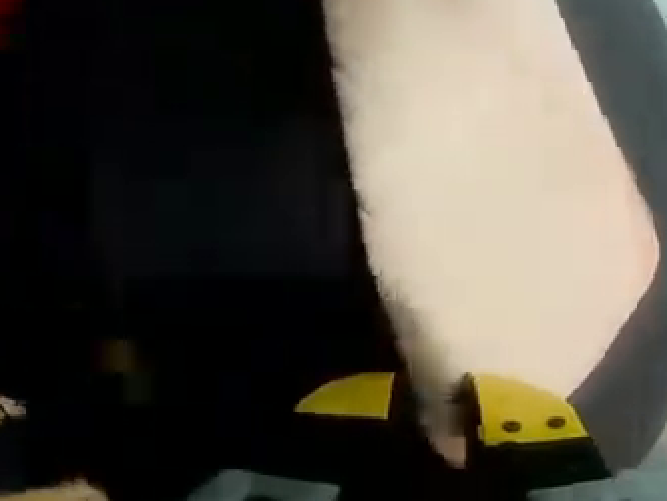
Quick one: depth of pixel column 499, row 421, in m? It's roughly 0.086 m from the lens.
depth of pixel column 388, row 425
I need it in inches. Pixel column 388, row 425 sits about 3.5 in away.
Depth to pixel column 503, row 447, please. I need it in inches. That's 3.0 in.
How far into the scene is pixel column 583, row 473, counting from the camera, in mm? Looks like 60 mm.
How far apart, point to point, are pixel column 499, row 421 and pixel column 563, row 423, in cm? It comes to 1.5 cm.
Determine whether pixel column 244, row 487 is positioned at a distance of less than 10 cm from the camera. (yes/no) Yes
